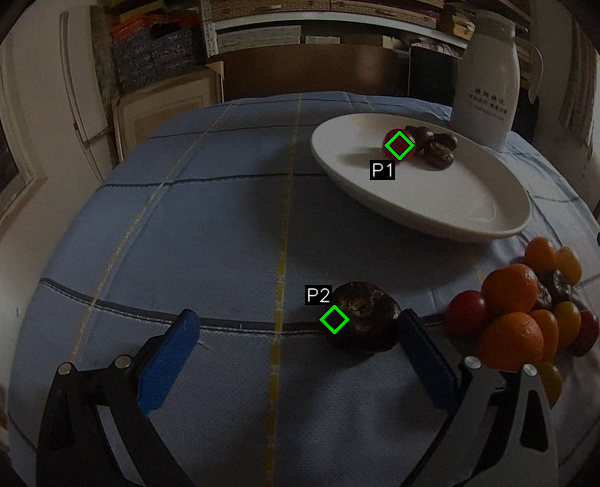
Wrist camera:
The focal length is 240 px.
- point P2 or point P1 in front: Point P2
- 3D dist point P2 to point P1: 200 mm
